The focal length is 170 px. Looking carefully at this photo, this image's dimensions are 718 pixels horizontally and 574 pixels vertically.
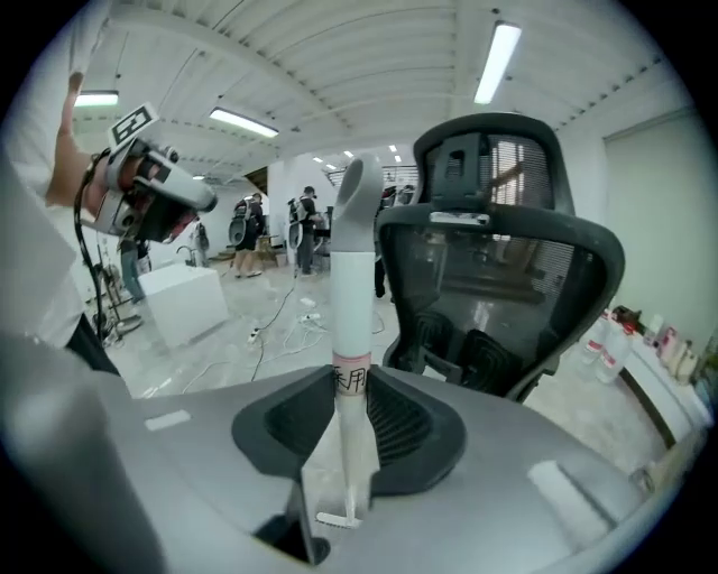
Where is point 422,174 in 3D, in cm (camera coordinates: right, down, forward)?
(15.0, -25.0, 33.4)

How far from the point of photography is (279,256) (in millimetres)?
4102

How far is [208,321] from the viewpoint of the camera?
1.52 m

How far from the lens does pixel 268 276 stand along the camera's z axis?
3.25 m

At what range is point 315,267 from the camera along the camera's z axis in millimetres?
3720

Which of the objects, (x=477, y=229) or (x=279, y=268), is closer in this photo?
(x=477, y=229)

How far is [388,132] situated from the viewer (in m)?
2.42

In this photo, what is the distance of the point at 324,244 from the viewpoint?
11.760ft

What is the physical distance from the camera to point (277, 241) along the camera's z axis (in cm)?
462.1

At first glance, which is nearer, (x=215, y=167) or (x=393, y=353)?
(x=393, y=353)

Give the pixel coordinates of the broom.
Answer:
(355, 259)

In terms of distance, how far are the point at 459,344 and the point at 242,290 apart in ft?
10.13

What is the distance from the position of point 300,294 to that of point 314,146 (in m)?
3.22

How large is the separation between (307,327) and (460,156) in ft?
5.73

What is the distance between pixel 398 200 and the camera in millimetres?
1595

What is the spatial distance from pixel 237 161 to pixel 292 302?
4.49 metres

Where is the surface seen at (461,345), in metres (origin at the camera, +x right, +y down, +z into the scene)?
(0.278, 0.165, 0.393)

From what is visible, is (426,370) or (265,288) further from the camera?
(265,288)
